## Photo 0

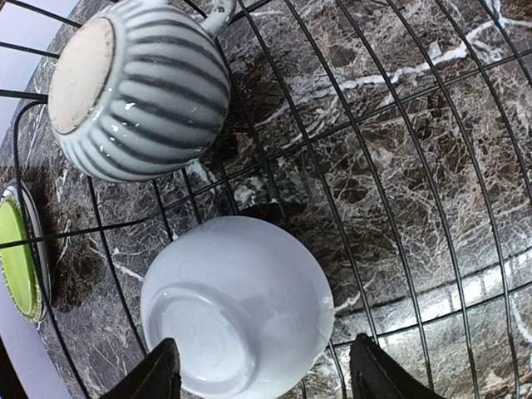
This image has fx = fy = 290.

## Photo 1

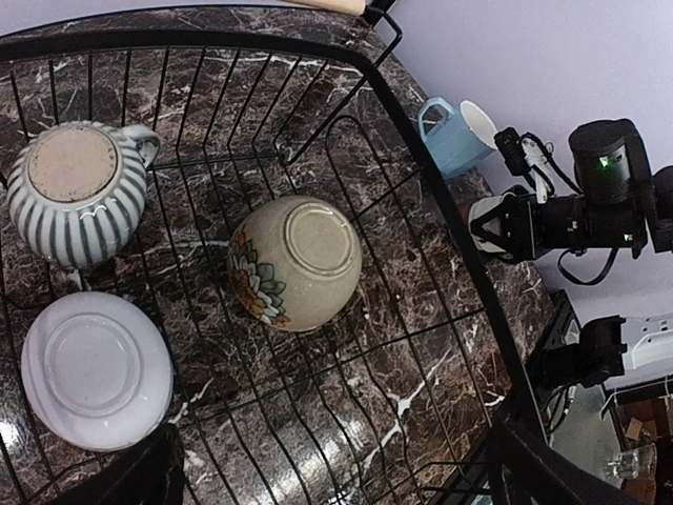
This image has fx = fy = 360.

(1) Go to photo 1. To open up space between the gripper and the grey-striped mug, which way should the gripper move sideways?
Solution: Right
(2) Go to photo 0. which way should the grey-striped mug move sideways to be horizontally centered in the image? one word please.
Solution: Right
